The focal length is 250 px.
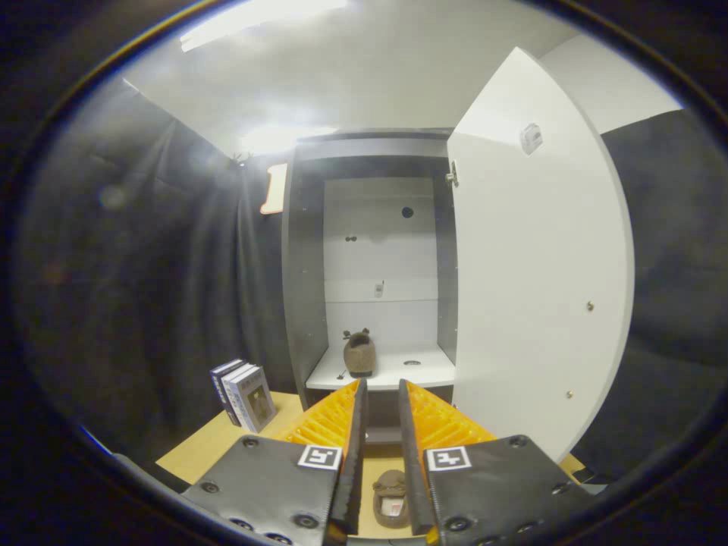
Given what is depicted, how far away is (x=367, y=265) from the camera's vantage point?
740 mm

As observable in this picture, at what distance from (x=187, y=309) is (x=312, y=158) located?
74.8cm

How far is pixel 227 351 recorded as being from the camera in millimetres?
885

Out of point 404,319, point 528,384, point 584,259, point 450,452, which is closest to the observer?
point 450,452

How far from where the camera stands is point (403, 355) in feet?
2.012

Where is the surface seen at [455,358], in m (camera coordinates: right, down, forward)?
(0.203, 0.221, 0.503)

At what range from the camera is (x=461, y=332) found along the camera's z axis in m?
0.438

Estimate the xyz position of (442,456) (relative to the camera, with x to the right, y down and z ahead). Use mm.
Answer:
(24, 70, 57)

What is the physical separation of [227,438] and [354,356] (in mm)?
559

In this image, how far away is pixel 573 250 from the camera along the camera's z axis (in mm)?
141

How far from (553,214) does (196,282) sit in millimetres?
1034

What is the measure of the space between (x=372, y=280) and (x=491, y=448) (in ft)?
2.244

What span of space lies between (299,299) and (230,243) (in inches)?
26.29

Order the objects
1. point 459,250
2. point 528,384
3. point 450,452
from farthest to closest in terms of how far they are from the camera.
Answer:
1. point 459,250
2. point 528,384
3. point 450,452

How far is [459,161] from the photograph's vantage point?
1.257 ft

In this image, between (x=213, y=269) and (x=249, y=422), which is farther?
(x=213, y=269)

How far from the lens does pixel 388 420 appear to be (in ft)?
1.780

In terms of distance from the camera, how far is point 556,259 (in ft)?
0.545

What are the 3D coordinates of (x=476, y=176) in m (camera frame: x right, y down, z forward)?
(0.164, -0.170, 0.321)

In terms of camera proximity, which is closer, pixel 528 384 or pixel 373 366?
pixel 528 384

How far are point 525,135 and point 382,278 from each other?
0.600 meters

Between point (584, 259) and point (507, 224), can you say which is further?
point (507, 224)

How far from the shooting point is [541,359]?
18.0cm
